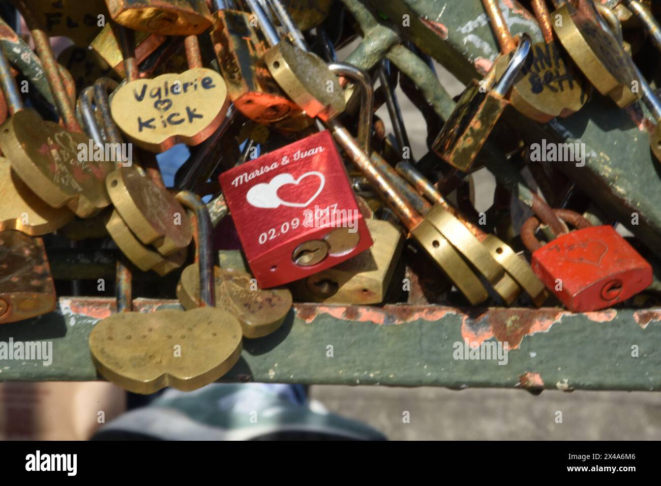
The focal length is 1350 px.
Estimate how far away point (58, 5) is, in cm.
49.6
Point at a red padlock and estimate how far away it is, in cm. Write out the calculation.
Position in the image: (295, 210)
Endpoints: (287, 145), (304, 276)
Apparent span = sqrt((304 - 287)^2 + (276 - 145)^2) = 132 px
Actual span: about 4.4 cm
Depth = focal length * actual span / apparent span = 1350 * 4.4 / 132 = 45.0 cm
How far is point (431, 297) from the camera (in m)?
0.492
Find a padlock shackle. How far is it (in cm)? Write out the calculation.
Position in the image: (202, 244)
Endpoints: (192, 193), (212, 305)
Apparent span = sqrt((212 - 192)^2 + (305 - 193)^2) = 114 px
Actual span: about 3.9 cm
Depth = focal length * actual span / apparent span = 1350 * 3.9 / 114 = 46.2 cm
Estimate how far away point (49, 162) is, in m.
0.434
